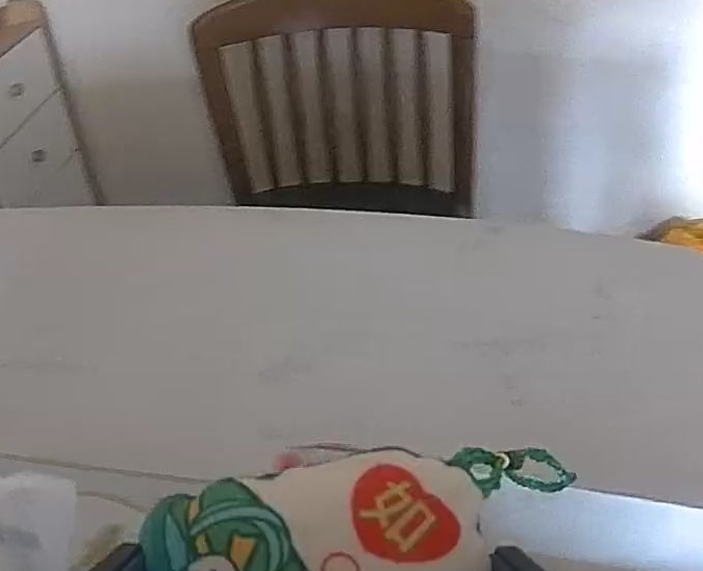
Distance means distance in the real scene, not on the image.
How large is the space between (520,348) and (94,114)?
45.54 inches

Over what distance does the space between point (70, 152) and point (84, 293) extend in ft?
2.923

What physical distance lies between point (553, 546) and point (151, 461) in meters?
0.270

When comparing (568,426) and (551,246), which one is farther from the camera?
(551,246)

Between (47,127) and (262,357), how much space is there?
99.8 cm

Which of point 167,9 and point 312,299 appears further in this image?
point 167,9

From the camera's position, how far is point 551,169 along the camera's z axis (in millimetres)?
1360

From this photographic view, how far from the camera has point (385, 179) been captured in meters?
1.351

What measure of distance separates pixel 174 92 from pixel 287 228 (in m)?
0.821

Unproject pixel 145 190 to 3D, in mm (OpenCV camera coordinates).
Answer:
(-415, -198, 1528)

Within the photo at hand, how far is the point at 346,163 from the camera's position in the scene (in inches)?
52.91

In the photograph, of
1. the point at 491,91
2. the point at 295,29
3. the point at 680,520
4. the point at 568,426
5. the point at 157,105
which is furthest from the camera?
the point at 157,105

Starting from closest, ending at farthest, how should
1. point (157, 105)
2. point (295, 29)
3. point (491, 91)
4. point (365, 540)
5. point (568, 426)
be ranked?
point (365, 540) < point (568, 426) < point (295, 29) < point (491, 91) < point (157, 105)

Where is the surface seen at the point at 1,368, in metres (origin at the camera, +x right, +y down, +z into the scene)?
(-0.277, 0.061, 0.568)

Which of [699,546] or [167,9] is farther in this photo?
[167,9]

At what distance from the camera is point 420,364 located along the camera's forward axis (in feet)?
1.725

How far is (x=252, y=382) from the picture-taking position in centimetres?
52.7

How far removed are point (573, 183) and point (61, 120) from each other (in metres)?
0.958

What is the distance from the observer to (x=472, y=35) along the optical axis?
1124 mm

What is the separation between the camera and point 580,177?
136.3 centimetres

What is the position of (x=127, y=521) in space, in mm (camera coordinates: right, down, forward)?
(-137, 142, 443)

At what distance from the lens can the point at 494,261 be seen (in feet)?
1.992

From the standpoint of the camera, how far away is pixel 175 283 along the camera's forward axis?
62.7cm
